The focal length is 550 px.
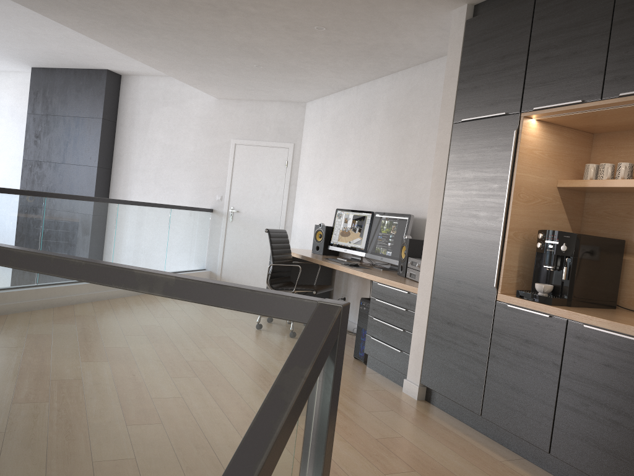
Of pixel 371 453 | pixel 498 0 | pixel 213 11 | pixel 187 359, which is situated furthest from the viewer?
pixel 213 11

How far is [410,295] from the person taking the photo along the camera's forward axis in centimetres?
396

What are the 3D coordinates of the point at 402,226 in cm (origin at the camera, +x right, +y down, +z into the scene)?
(76, -10, 491)

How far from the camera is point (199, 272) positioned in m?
7.75

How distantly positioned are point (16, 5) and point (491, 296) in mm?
5646

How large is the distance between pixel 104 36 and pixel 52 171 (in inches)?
153

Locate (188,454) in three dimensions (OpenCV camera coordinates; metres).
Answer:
(-0.29, 0.48, 1.22)

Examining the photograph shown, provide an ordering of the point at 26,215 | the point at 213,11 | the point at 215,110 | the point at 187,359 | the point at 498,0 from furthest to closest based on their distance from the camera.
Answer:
the point at 215,110 > the point at 26,215 > the point at 213,11 > the point at 498,0 > the point at 187,359

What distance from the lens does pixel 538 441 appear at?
9.32ft

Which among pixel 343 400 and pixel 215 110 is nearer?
pixel 343 400

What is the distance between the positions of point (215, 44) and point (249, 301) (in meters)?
4.68

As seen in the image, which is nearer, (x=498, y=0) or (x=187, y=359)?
(x=187, y=359)

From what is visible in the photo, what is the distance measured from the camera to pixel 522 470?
2814 millimetres

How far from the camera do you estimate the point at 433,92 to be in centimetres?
493

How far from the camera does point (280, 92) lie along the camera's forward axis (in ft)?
23.1

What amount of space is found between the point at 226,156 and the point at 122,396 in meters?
6.90

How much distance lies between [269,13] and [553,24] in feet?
7.17

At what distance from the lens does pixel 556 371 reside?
2.78 m

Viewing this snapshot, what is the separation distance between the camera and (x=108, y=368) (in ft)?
4.25

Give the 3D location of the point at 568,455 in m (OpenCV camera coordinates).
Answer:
(1.23, 1.06, 2.68)

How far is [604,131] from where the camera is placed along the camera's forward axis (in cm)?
328

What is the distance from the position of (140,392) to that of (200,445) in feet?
0.62
